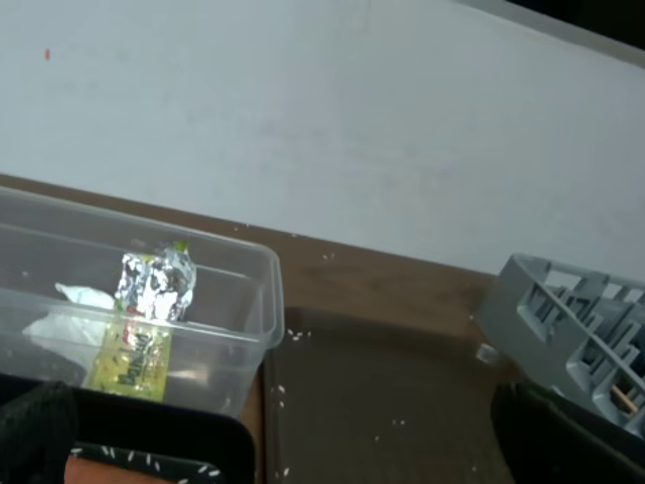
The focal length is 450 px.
Q1. What's the vertical misalignment between the gripper heading and the brown serving tray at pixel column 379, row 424, seen in the wrist cam (centimetres)? Answer in JSON. Count up as positive.
A1. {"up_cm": -23.4}

Q2. Is the target, the brown serving tray, left or right of where the fingers are? Answer in JSON.
A2. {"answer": "right"}

Q3. Quick check: fingertips to the brown serving tray, along the approach axis, how far (centimetres)? Answer in JSON.
A3. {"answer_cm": 20.4}

